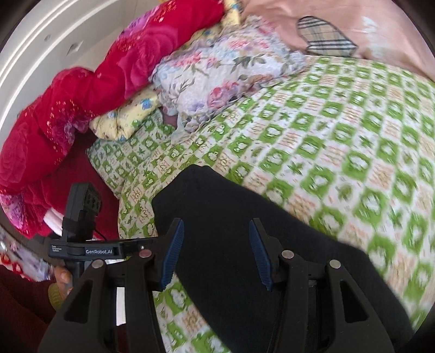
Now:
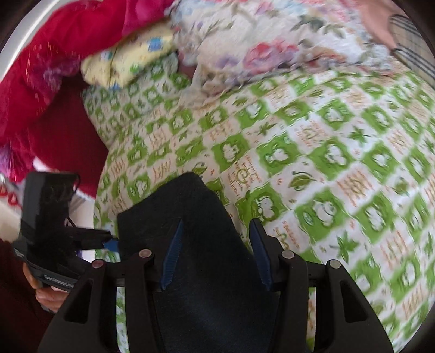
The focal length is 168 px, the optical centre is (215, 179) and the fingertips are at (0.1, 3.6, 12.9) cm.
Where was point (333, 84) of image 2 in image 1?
[265, 96]
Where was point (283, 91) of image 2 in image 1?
[235, 112]
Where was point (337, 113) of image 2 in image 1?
[269, 111]
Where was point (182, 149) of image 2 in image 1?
[183, 164]
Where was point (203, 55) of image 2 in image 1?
[181, 106]
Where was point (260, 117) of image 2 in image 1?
[225, 132]
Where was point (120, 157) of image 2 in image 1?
[136, 187]
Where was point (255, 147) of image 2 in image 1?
[226, 146]
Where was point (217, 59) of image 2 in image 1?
[190, 106]
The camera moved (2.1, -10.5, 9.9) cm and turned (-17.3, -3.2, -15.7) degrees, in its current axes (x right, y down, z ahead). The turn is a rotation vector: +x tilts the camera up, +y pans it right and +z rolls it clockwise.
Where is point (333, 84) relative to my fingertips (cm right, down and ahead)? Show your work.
Same point in image 1: (265, 96)
Lens distortion: too large to triangulate
Depth by eye ≈ 16.6 cm
Right of the camera ≈ 16.9 cm
Down from the camera ≈ -13.5 cm
From the fingertips = (right, down, depth) - fingertips = (16.9, -13.5, 16.6) - (0.1, 3.6, 12.9) = (16.8, -17.1, 3.7) cm
Is that point where the fingertips would close? no
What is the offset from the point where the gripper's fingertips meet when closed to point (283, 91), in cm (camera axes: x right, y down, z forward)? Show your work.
Same point in image 1: (235, 112)
Lens distortion: too large to triangulate
Depth by eye ≈ 19.6 cm
Right of the camera ≈ 9.5 cm
Down from the camera ≈ -12.3 cm
From the fingertips = (right, down, depth) - fingertips = (9.5, -12.3, 19.6) - (0.1, 3.6, 12.9) = (9.4, -15.9, 6.7) cm
Is that point where the fingertips would close? no
